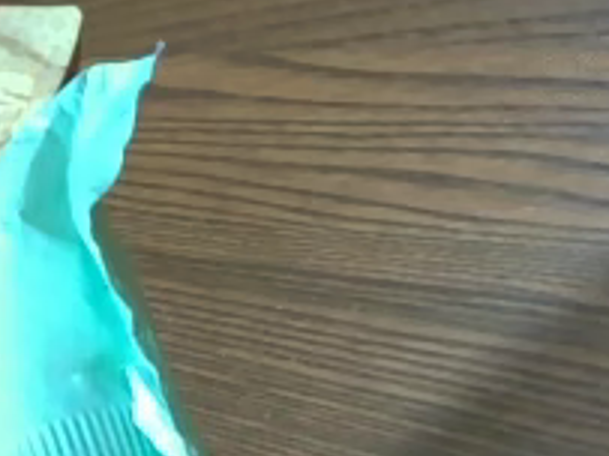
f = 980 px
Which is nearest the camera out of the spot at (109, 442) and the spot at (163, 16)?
the spot at (109, 442)
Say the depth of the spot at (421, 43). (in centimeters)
31.4 centimeters
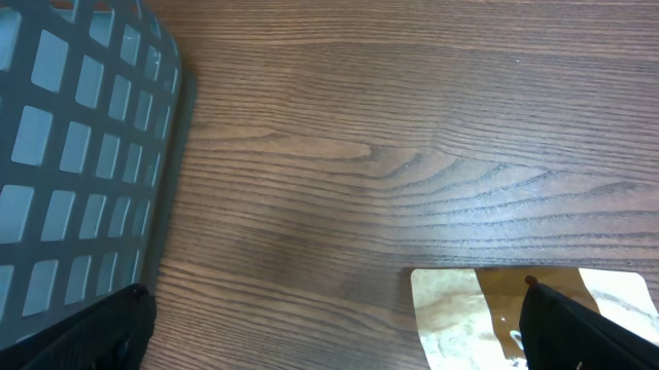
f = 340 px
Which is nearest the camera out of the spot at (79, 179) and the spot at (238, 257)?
the spot at (79, 179)
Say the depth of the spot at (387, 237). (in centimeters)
25.9 centimeters
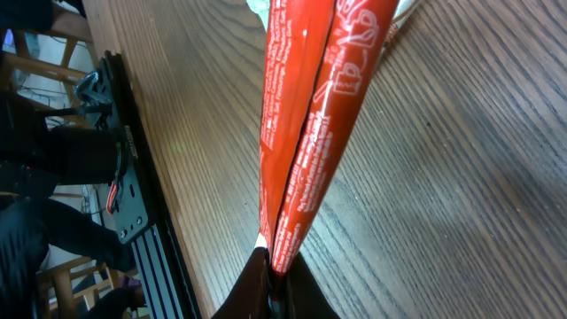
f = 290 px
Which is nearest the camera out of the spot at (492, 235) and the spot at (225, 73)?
the spot at (492, 235)
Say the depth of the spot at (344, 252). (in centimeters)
19.7 centimeters
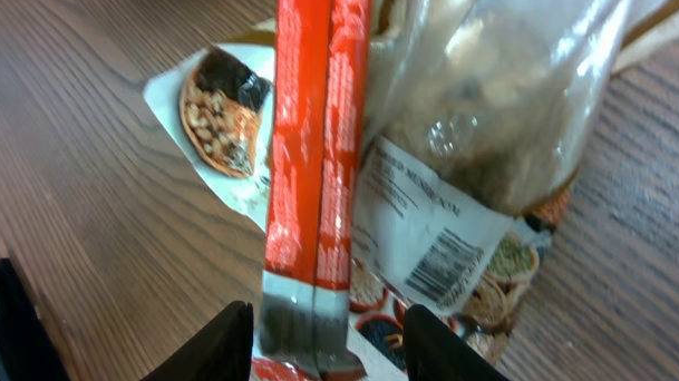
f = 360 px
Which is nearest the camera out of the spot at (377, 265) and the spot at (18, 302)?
the spot at (377, 265)
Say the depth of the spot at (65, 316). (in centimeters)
24.4 centimeters
